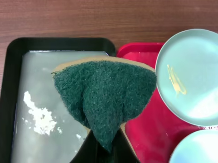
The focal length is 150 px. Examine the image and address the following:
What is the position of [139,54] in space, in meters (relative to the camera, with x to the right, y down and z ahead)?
(0.062, -0.055, 0.307)

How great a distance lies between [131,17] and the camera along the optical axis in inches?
13.12

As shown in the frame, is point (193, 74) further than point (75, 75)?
Yes

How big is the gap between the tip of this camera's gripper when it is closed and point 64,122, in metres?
0.19

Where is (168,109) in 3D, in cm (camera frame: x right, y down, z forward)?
(11.4, 5.4, 28.5)

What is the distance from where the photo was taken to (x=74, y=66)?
0.07 m

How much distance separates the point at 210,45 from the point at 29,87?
37.1cm

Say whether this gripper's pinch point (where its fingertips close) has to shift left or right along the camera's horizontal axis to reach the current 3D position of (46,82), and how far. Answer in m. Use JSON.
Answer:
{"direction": "left", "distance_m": 0.116}

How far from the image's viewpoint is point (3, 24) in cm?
30.5

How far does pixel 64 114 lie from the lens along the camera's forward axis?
26.6 centimetres

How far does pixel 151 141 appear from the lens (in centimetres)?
26.8

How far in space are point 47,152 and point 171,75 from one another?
0.882 ft

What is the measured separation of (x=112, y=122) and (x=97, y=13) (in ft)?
1.00

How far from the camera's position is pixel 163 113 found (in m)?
0.28

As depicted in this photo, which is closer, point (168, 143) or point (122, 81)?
point (122, 81)

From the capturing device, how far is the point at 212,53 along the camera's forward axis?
0.31 metres

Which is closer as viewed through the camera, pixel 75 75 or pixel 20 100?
pixel 75 75

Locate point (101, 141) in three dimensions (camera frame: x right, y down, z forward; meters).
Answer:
(-0.004, 0.032, 0.077)

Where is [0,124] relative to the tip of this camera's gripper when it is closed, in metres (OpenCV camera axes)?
(-0.164, 0.033, 0.127)

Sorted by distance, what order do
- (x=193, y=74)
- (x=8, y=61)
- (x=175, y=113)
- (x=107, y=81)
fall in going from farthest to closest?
(x=193, y=74) > (x=175, y=113) > (x=8, y=61) > (x=107, y=81)

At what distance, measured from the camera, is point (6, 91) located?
0.24m

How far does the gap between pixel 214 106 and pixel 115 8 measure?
29.2 centimetres

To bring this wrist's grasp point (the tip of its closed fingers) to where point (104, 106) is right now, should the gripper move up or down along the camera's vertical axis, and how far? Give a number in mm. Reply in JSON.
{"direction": "up", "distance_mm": 21}

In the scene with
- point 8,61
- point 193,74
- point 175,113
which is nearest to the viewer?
point 8,61

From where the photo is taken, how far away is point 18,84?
0.27m

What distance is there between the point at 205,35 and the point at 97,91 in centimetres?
31.4

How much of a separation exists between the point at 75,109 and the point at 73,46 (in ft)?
0.75
